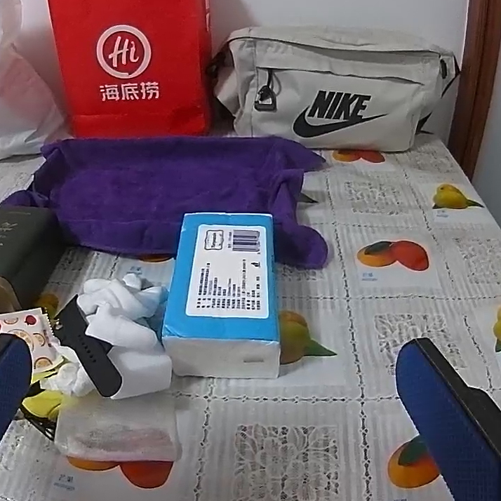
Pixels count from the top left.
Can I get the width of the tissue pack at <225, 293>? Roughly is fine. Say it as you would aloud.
Nine centimetres.

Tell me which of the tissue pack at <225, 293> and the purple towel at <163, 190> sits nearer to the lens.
The tissue pack.

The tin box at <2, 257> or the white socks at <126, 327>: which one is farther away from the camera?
The tin box.

